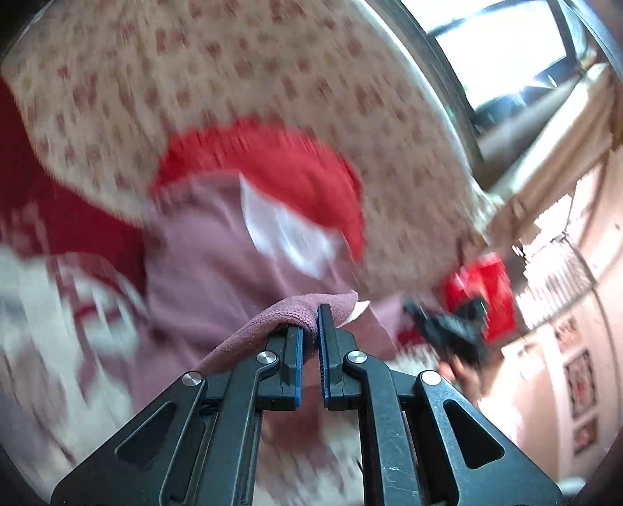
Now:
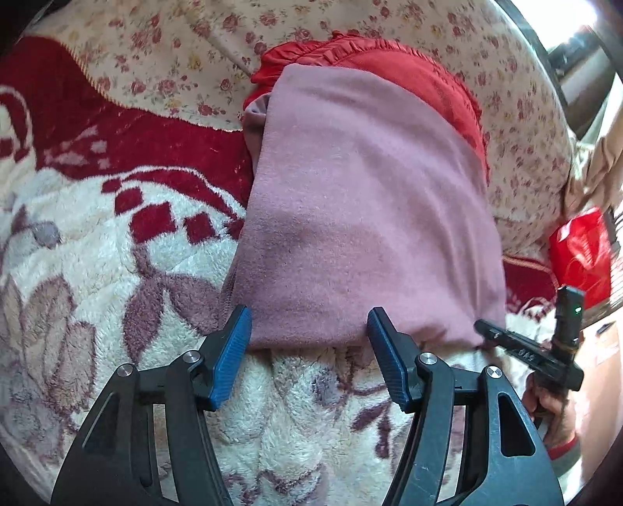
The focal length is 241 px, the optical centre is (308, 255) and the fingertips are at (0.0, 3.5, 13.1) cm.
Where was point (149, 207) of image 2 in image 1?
[80, 295]
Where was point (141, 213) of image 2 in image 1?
[76, 299]
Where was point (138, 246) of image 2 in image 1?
[78, 328]
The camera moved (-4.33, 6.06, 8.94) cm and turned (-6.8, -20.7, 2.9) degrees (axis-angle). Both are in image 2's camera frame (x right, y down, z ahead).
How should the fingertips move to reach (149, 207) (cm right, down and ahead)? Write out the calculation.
Match in image 1: (80, 295)
Lens distortion: too large to triangulate
Depth by eye ≈ 13.0 cm
Right of the camera ≈ -10.4 cm
Down from the camera ≈ -3.1 cm
Offset = (right, down, depth) − fingertips = (-10.4, -3.1, 13.0) − (0.0, 3.5, 13.1) = (-10.4, -6.6, -0.1) cm
Between the fingers? no
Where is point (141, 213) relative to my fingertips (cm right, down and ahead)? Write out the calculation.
Match in image 1: (76, 299)
Lens distortion: too large to triangulate
Depth by eye ≈ 12.5 cm
Right of the camera ≈ -10.7 cm
Down from the camera ≈ -2.6 cm
Offset = (right, down, depth) − fingertips = (-10.7, -2.6, 12.5) − (0.0, 3.5, 13.1) = (-10.7, -6.1, -0.6) cm
Between the fingers? no
